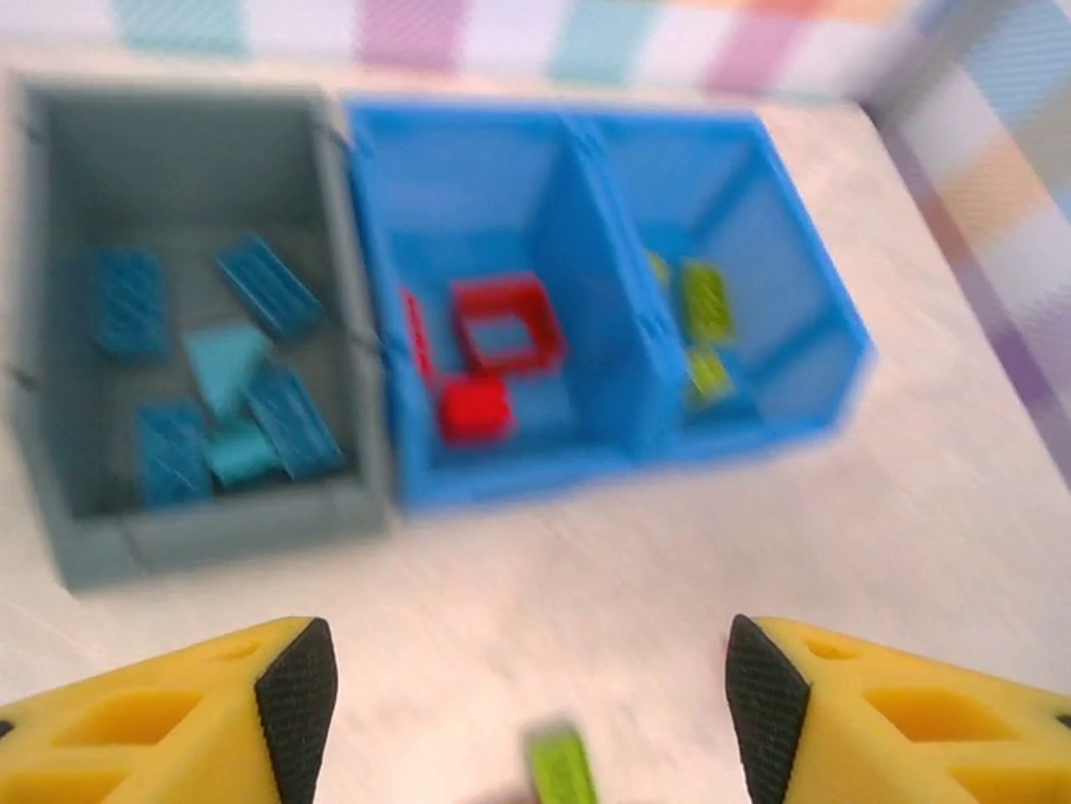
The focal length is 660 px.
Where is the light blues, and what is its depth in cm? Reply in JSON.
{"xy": [236, 359], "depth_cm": 38.0}
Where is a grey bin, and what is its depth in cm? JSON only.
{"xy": [186, 525], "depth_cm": 31.2}
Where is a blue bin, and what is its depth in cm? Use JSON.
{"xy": [551, 478], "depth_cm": 38.3}
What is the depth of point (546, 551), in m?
0.421
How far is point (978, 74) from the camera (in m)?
0.682
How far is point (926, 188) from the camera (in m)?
0.745
